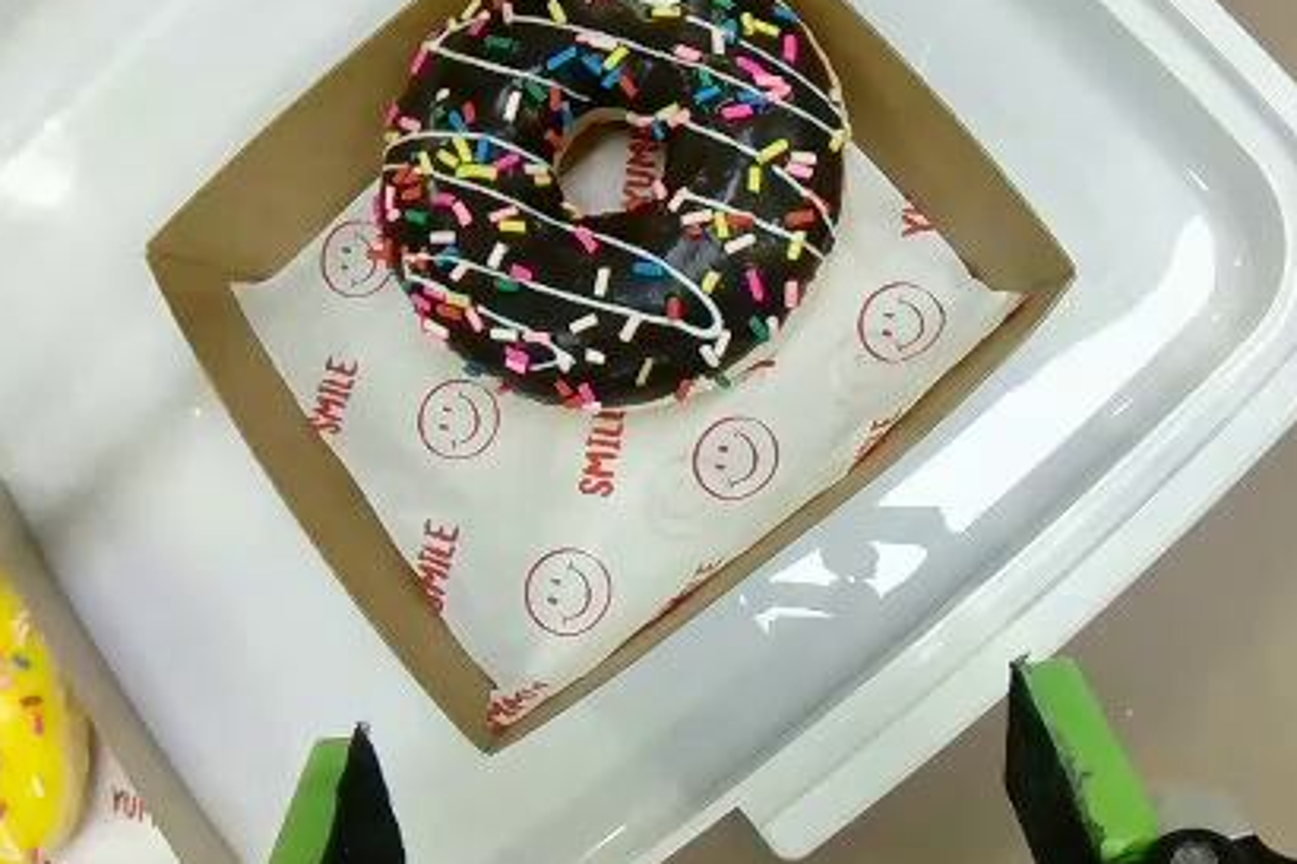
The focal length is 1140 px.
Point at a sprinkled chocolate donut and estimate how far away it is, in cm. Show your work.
Pixel: (621, 308)
Endpoints: (387, 159), (838, 193)
Size in the image = √((838 − 387)² + (193 − 159)²) = 452 px
Actual size ≈ 8.8 cm
Distance from the camera = focal length × actual size ÷ size in the image = 1140 × 8.8 ÷ 452 = 22.2 cm
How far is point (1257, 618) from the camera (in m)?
0.220
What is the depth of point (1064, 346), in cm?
22.1
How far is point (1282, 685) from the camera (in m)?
0.217
